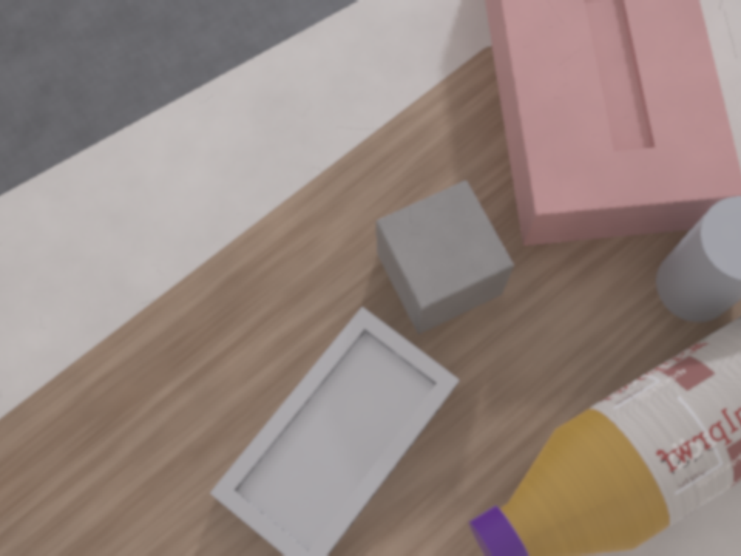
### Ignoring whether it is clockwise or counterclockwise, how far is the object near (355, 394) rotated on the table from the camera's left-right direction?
52°

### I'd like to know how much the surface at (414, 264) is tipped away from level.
0°

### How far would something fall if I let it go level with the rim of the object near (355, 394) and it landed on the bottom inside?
0.8 cm

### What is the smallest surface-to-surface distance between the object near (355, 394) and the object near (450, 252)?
0.9 cm

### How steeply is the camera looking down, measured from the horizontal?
72°

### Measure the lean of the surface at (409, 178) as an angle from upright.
90°

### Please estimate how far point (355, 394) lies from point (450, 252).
7.9 cm

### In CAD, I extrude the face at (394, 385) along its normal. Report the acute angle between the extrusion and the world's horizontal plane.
90°

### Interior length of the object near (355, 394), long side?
9.2 cm

